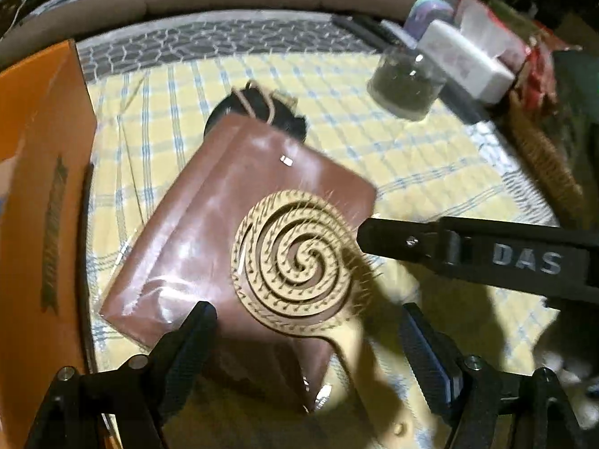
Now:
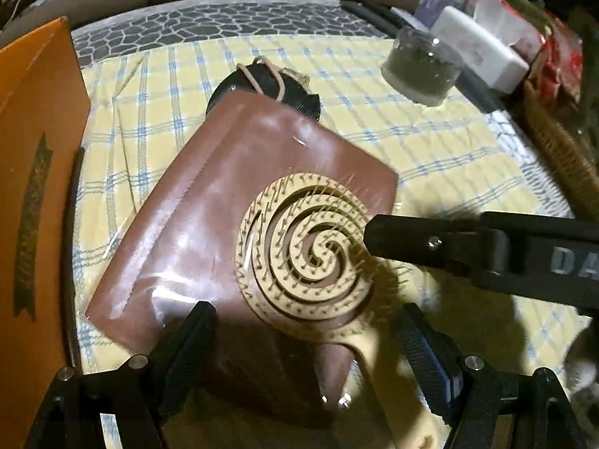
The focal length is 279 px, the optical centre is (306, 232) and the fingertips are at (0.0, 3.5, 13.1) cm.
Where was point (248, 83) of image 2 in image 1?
[242, 107]
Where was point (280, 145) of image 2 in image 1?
[270, 164]
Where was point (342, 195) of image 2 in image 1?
[323, 208]
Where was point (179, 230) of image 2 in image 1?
[182, 240]
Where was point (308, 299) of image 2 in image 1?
[292, 299]
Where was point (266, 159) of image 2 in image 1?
[257, 177]
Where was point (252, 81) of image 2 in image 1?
[245, 105]
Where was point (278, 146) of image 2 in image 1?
[268, 165]
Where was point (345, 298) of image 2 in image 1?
[324, 298]
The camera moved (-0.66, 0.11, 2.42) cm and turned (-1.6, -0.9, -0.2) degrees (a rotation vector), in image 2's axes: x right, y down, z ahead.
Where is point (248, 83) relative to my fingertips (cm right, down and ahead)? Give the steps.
In image 1: (242, 107)
Lens distortion: too large to triangulate
Depth by eye ≈ 18.4 cm
Right of the camera ≈ -4.3 cm
Down from the camera ≈ -11.0 cm
From the fingertips = (right, down, depth) − fingertips = (-4.3, -11.0, 18.4) − (0.0, 3.5, 13.1) = (-4.3, -14.5, 5.3) cm
Between the fingers? no
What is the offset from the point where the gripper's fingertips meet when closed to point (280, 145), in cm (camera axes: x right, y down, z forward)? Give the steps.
In image 1: (270, 164)
Lens distortion: too large to triangulate
Depth by eye ≈ 17.0 cm
Right of the camera ≈ -1.6 cm
Down from the camera ≈ -5.5 cm
From the fingertips = (right, down, depth) − fingertips = (-1.6, -5.5, 17.0) − (0.0, 3.5, 13.1) = (-1.6, -9.0, 3.9) cm
Between the fingers? no
